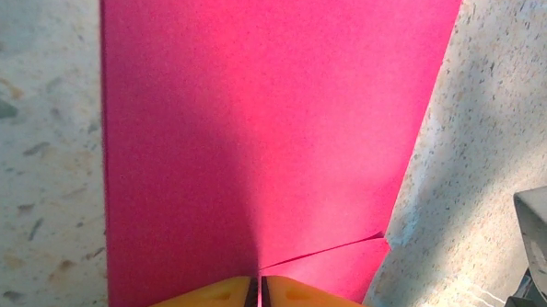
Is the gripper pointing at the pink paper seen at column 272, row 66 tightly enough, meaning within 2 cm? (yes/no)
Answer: No.
